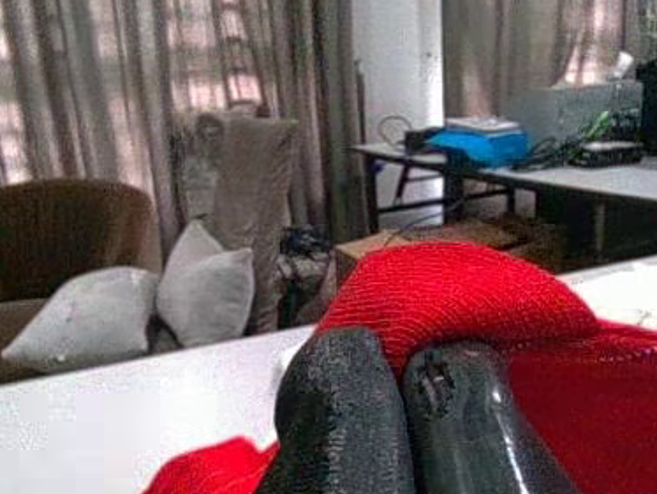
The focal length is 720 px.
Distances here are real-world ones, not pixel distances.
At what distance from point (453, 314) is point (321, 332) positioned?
18 millimetres

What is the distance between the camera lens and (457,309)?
95 millimetres

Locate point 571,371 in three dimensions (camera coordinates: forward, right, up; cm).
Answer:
(11.0, 3.8, -1.9)

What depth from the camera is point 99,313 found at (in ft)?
4.08

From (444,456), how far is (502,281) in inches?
1.52

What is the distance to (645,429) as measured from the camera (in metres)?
0.11

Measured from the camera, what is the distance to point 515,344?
100mm

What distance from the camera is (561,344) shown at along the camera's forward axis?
10.6 centimetres

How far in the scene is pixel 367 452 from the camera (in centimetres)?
6.5

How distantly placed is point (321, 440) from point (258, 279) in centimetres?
126.7

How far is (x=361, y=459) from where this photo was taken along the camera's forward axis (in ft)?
0.21

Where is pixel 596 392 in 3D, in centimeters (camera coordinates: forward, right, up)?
(11.1, 4.2, -2.3)

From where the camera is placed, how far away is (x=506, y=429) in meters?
0.07

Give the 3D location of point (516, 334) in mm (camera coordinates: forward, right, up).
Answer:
(98, 26, -12)

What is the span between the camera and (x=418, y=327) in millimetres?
93
